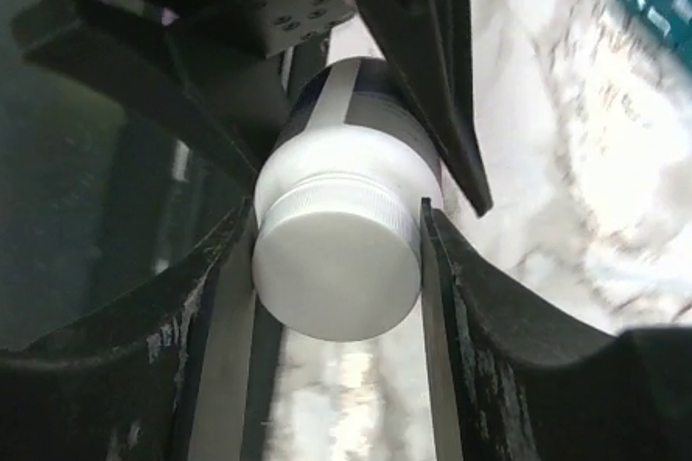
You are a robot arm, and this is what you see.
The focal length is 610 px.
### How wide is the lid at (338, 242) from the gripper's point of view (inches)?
Around 1.4 in, I'd say.

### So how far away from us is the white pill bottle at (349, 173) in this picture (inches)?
Looks like 5.5 in.

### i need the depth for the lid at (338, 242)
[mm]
Maybe 133 mm.

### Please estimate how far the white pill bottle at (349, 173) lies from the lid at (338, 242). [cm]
About 1.6 cm, straight-line.

